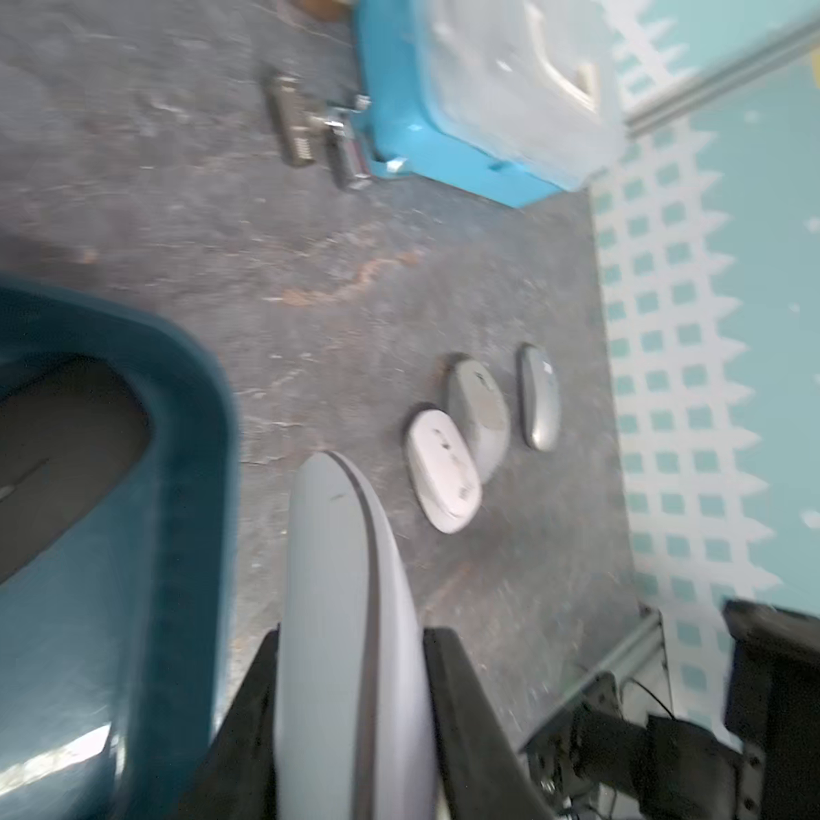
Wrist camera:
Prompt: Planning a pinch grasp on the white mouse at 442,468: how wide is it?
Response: 5.6 cm

